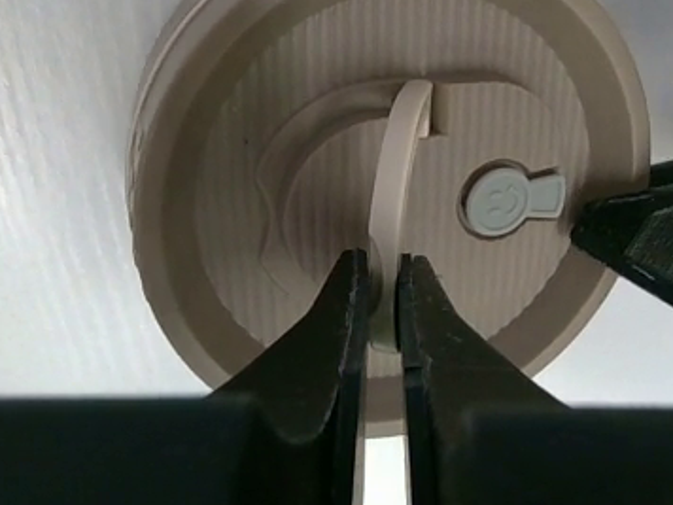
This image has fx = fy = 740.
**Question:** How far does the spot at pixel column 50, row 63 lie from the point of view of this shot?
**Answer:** about 18.2 centimeters

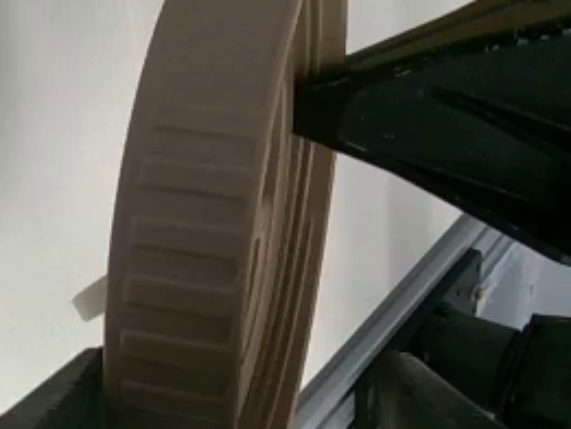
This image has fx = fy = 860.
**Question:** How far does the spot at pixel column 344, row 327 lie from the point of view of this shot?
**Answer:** about 50.3 centimeters

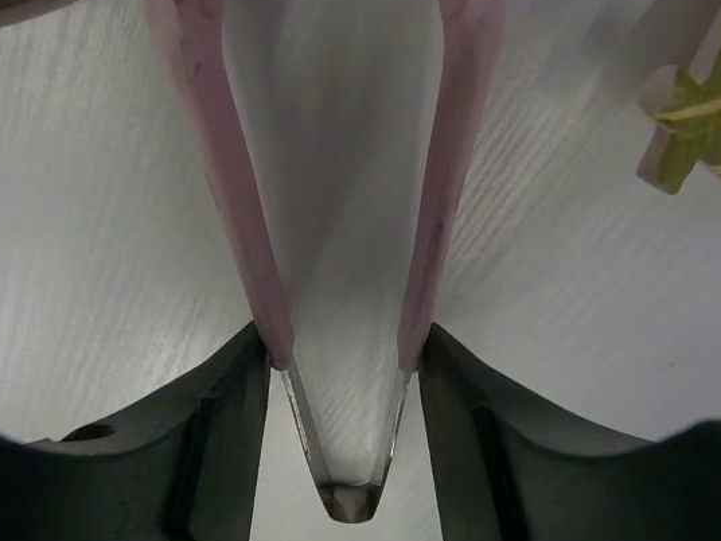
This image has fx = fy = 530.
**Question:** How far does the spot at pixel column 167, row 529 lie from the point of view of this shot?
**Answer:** about 6.6 centimeters

